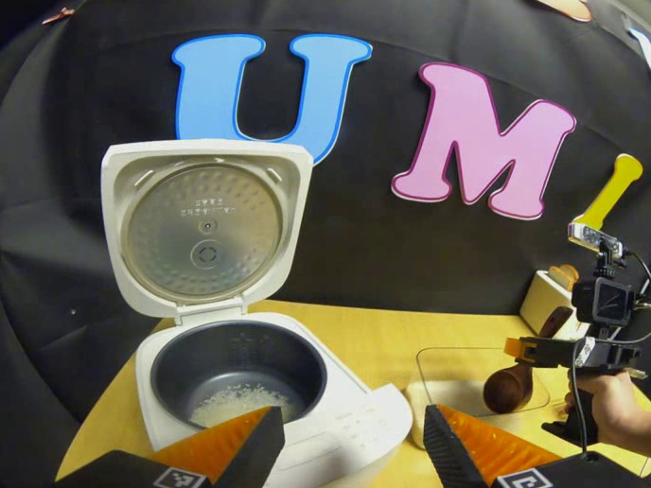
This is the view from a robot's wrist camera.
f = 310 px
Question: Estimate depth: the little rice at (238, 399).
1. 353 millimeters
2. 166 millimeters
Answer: 1

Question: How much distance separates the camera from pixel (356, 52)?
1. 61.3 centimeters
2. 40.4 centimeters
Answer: 2

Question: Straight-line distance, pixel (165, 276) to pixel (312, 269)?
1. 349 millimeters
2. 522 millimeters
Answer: 1

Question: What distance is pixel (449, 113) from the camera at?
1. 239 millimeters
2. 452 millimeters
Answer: 2

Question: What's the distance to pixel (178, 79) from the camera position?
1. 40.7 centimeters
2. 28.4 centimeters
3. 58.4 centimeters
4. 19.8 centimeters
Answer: 1

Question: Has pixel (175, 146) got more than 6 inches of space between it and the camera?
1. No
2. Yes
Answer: 2

